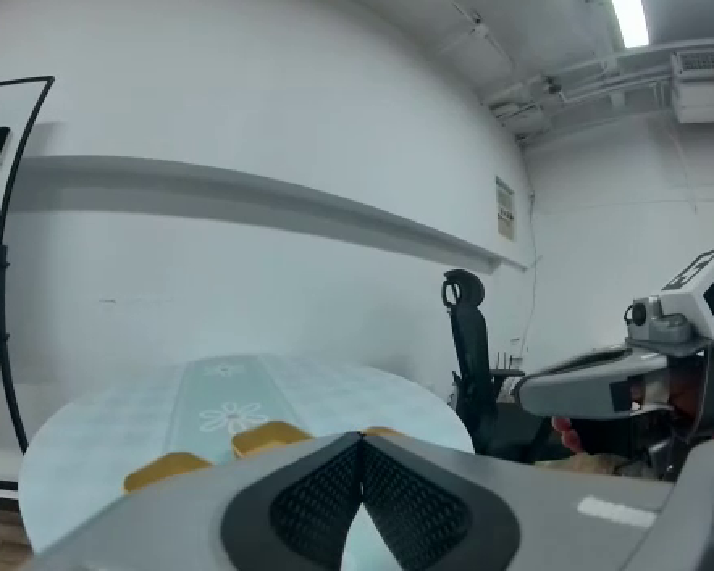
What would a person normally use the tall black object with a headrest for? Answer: It is normally used for sitting on, such as when working at a desk.
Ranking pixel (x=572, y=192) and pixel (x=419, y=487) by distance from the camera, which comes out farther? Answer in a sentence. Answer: Pixel (x=572, y=192) is the farther one.
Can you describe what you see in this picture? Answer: A gripper is in front of a round table with a pale patterned cloth and some yellow items on it, in a white-walled room with a black office chair and another robotic gripper on the right.
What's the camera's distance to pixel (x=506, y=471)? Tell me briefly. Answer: Close to 5.4 centimeters.
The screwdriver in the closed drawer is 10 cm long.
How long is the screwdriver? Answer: The screwdriver is 10 cm long.
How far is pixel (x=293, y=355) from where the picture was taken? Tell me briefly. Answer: 111.7 centimeters, roughly.
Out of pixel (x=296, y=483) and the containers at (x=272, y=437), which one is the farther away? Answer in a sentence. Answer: My answer is the containers at (x=272, y=437).
